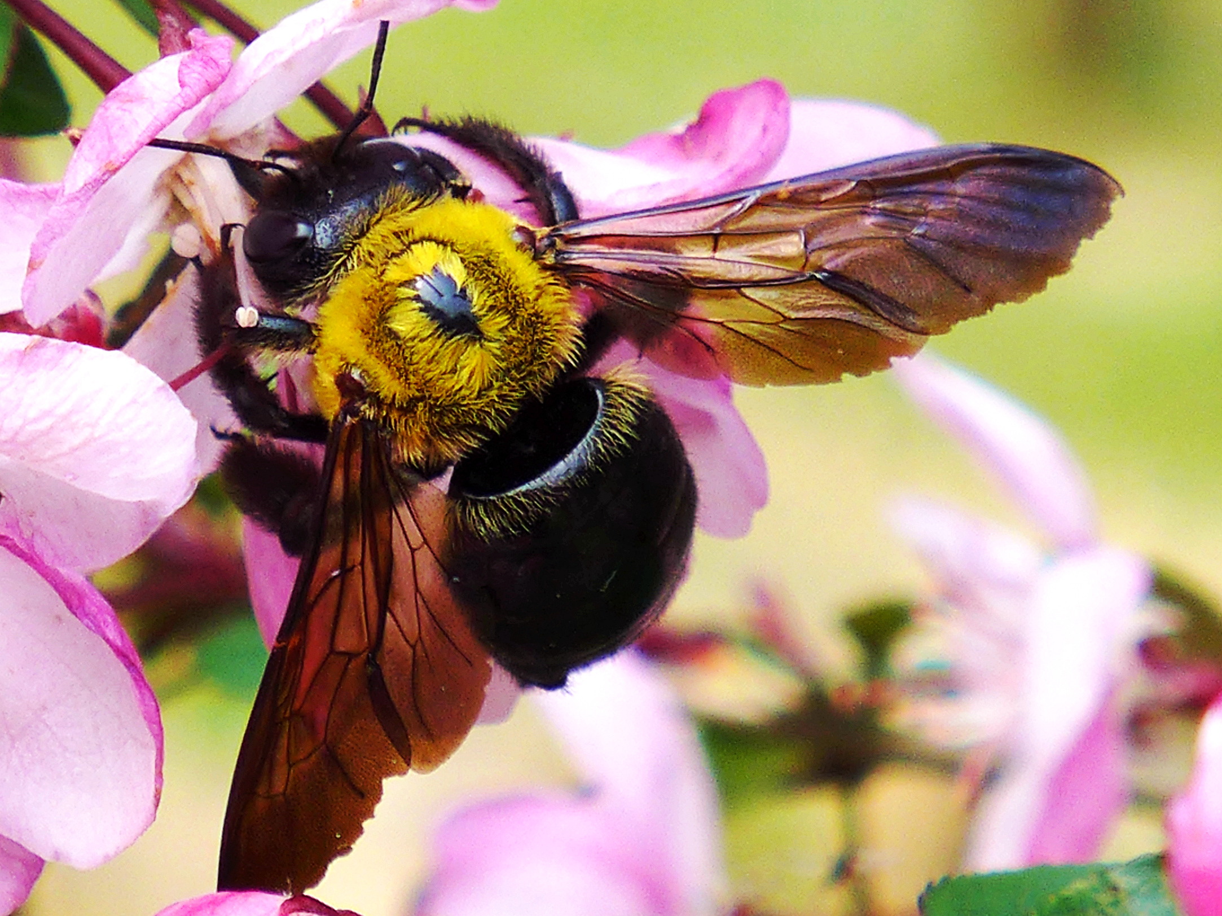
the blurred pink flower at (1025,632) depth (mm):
125
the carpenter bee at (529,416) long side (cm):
3.5
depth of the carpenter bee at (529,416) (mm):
82
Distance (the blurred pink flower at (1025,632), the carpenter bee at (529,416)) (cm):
5.0
